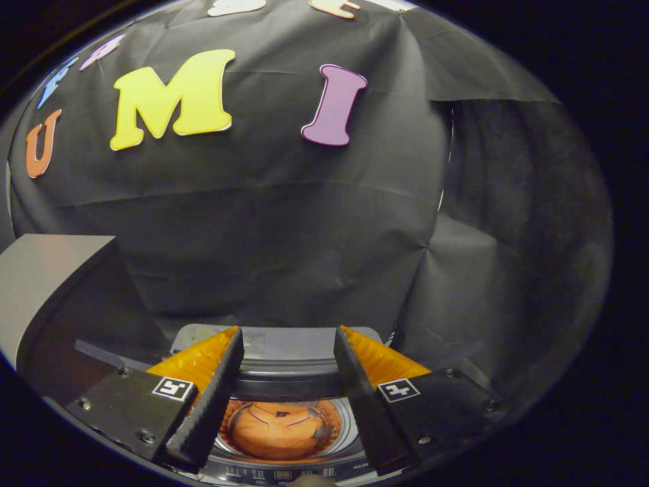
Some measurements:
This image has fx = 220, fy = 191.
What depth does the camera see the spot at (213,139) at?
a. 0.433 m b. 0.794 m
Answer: a.
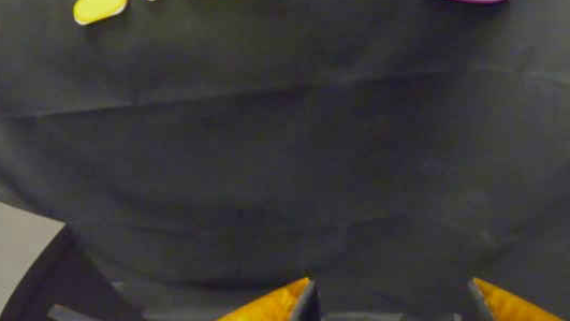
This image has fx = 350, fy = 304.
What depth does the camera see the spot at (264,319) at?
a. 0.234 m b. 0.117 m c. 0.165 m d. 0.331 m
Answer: b.
